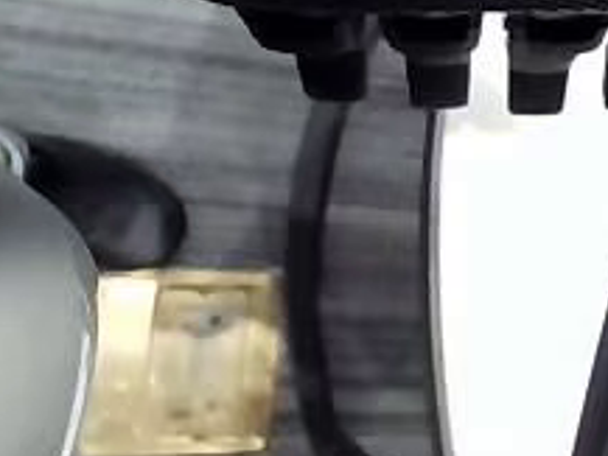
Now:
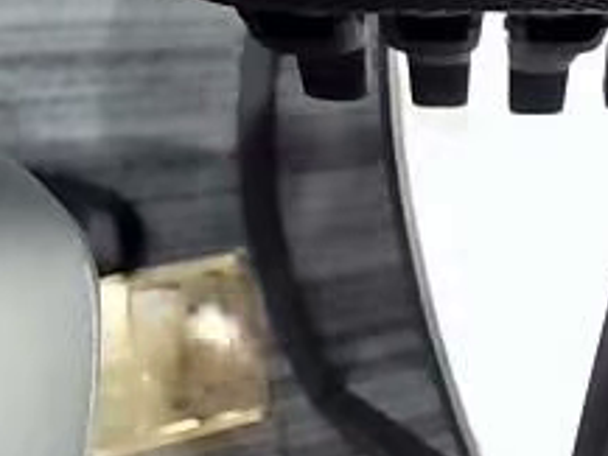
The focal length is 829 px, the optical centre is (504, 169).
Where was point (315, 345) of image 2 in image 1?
[327, 385]
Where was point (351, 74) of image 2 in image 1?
on the gripper
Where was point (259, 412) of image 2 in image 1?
[257, 441]
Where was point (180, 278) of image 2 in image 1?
[212, 286]
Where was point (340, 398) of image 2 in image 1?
[340, 449]
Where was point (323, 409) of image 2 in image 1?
out of view
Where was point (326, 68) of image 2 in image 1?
on the gripper
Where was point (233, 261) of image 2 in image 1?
[268, 281]
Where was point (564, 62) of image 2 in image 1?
on the gripper
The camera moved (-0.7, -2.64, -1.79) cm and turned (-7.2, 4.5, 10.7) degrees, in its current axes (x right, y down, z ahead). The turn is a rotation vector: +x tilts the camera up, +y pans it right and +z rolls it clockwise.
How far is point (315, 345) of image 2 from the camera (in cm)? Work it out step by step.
Same point in image 1: (327, 385)
Lens distortion: small
Corrected for the turn = (327, 385) rotated by (7.2, -4.5, -10.7) degrees = (297, 315)
Disparity in y = 315 - 345 = -30 px
Pixels from centre = 315 - 169 = 146 px
Depth = (focal length × move down - pixels from centre × move ahead) / disparity = (829 × (-2.64) - 146 × (-1.79)) / (-30) = (-2188.56 - (-261.34)) / (-30) = -1927.22 / (-30) = 64.2 cm
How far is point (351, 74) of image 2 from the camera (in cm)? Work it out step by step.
Same point in image 1: it moves with the camera, so can't triangulate
Depth ≈ 13.6 cm
